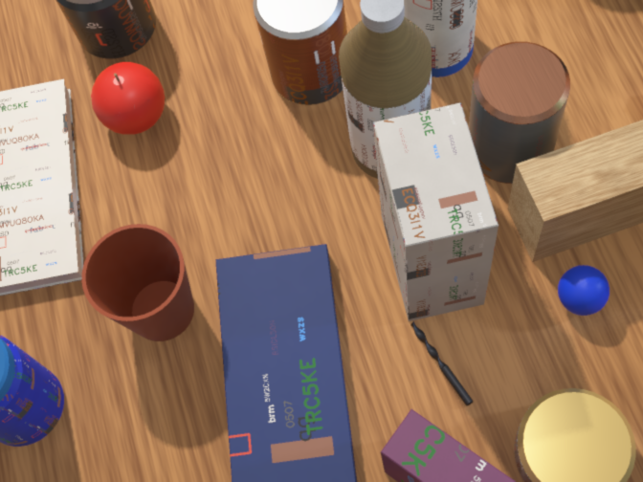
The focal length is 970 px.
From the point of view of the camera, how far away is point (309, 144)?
2.810 feet

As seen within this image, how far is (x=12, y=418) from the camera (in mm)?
709

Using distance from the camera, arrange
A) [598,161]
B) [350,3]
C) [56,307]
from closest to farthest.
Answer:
[598,161], [56,307], [350,3]

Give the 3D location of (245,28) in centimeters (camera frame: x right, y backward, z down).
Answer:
(-7.2, -91.2, -20.1)

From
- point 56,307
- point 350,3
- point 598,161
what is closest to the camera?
point 598,161

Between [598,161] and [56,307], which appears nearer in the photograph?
[598,161]

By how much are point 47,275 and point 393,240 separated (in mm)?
295

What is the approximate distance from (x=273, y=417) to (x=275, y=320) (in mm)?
78

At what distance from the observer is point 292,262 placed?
791 millimetres

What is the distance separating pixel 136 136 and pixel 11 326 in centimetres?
20.1

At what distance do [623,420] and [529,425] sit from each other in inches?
2.68

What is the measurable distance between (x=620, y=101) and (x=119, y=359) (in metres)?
0.48

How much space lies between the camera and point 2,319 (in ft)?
2.69

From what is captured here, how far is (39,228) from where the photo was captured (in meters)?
0.83

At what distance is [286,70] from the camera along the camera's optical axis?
0.82 meters

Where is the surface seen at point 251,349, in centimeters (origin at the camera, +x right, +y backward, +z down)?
(-5.6, -76.5, 8.6)

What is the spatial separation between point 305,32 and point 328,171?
0.13m

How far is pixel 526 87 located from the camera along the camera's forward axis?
73.3cm

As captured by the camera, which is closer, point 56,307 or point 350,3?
point 56,307

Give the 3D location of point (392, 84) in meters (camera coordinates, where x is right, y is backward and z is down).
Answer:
(0.052, -0.701, -0.114)

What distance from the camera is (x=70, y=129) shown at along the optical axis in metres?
0.88

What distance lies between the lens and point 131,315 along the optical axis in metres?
0.80
